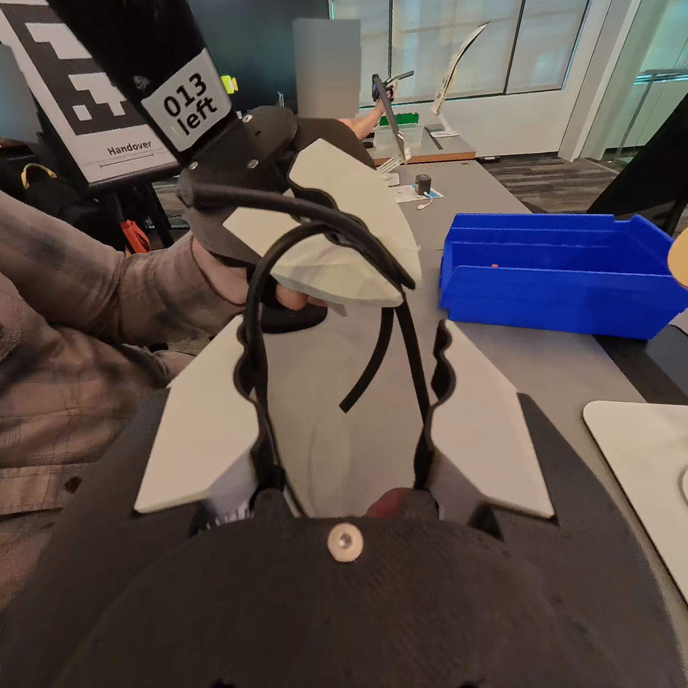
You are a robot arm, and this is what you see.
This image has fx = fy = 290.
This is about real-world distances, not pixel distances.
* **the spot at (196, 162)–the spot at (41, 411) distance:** 24 centimetres
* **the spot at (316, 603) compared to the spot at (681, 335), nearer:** the spot at (316, 603)
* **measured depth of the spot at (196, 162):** 16 centimetres
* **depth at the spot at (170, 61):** 13 centimetres
